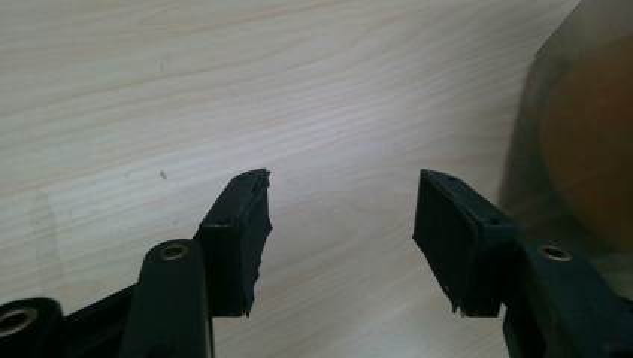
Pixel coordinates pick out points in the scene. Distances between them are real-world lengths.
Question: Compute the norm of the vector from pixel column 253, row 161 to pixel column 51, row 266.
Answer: 11.2 centimetres.

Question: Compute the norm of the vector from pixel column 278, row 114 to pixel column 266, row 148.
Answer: 2.6 centimetres.

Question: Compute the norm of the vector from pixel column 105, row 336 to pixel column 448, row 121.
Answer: 22.2 centimetres.

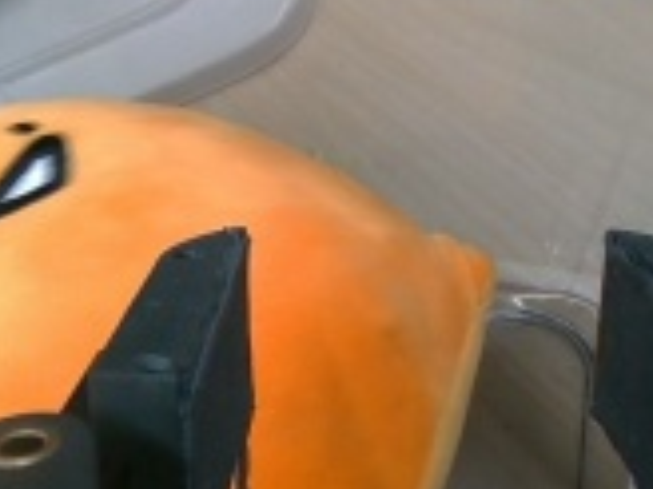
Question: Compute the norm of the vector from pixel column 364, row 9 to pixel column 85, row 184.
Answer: 6.6 centimetres.

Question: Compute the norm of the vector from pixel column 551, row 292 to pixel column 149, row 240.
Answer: 14.4 centimetres.

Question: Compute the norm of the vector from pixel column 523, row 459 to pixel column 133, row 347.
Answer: 18.9 centimetres.

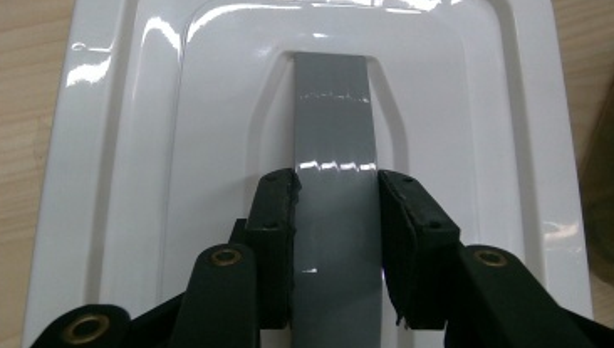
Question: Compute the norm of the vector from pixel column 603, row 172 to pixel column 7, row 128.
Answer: 29.9 centimetres.

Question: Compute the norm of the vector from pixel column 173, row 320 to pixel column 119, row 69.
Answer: 8.4 centimetres.

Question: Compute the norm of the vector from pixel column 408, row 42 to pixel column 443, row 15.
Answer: 1.9 centimetres.

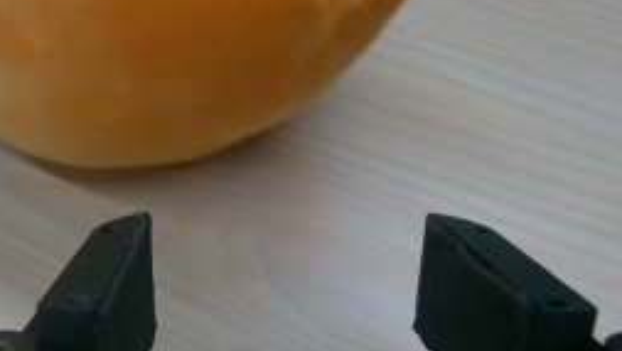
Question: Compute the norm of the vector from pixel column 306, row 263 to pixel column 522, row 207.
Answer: 8.1 centimetres.

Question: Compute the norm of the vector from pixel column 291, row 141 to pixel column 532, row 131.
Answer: 9.4 centimetres.

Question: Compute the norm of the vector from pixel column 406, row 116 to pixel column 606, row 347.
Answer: 15.0 centimetres.

